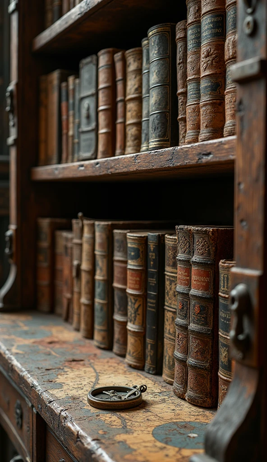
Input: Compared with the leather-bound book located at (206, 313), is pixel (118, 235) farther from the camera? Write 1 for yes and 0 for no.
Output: 1
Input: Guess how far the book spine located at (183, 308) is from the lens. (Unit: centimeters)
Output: approximately 115.7 centimeters
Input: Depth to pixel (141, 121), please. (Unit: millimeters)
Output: approximately 1320 millimeters
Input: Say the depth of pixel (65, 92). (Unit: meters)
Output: approximately 1.623 meters
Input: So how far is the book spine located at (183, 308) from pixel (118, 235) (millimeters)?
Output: approximately 254 millimeters
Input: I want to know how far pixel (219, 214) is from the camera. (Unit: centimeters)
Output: approximately 155.4 centimeters
